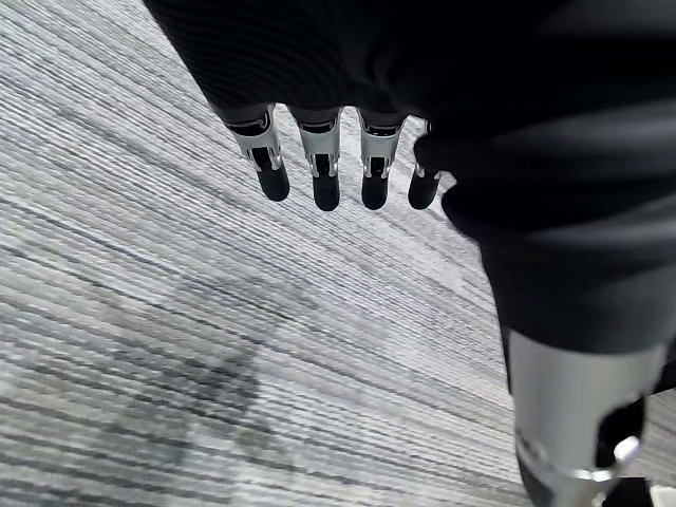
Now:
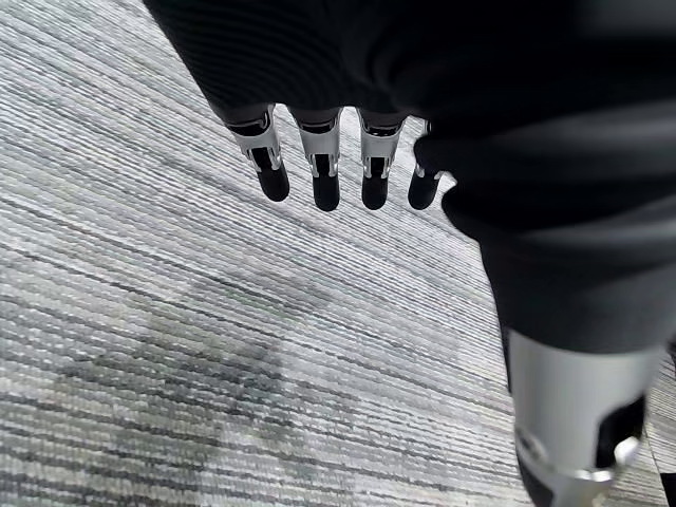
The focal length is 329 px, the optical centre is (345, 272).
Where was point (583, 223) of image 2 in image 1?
on the gripper
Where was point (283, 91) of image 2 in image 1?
on the gripper
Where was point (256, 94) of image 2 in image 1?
on the gripper
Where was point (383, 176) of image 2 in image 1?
on the gripper
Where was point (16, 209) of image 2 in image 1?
out of view
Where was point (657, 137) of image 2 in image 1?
on the gripper
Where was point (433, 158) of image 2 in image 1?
on the gripper
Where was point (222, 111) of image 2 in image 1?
on the gripper
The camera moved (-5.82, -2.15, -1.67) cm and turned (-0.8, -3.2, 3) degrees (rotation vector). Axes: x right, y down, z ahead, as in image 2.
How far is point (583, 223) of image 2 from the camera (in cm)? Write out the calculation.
Same point in image 1: it moves with the camera, so can't triangulate
Depth: about 5.2 cm
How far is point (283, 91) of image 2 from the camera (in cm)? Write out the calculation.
Same point in image 1: it moves with the camera, so can't triangulate
Depth: about 8.6 cm
